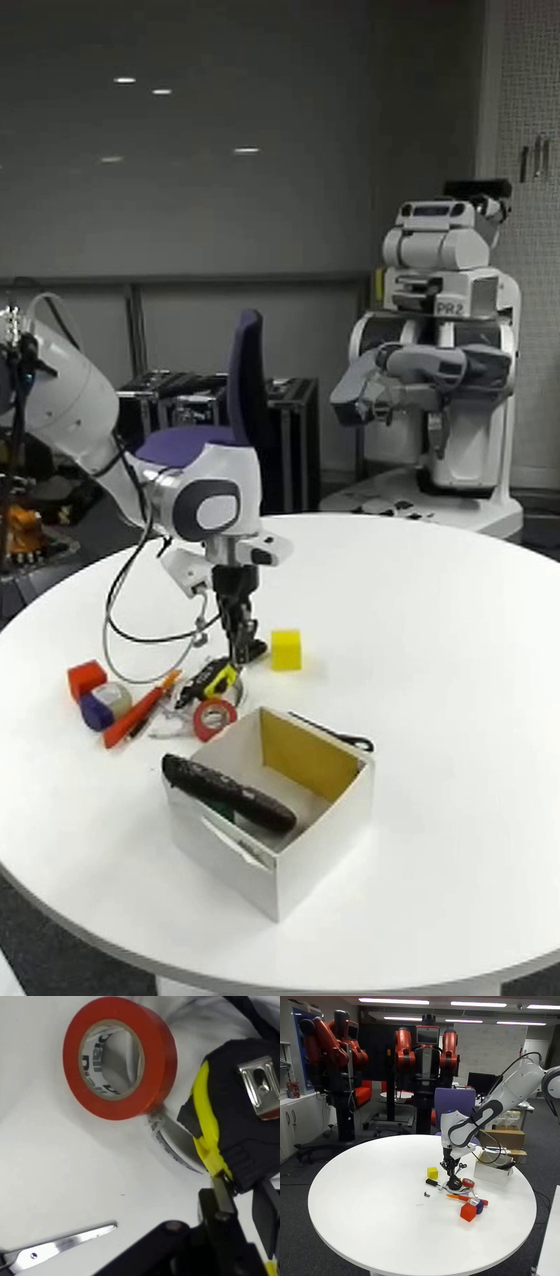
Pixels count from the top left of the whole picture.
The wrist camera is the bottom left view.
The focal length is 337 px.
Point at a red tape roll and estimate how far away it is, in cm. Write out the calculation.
Location: (160, 1067)
Edges: (62, 1058), (177, 1058)
Span in pixels = 177 - 62 = 115 px
Real span ≈ 6.7 cm
Distance = focal length * real span / span in pixels = 337 * 6.7 / 115 = 19.6 cm
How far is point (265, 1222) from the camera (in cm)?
14.5
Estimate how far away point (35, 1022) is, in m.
0.212
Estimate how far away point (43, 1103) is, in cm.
22.7
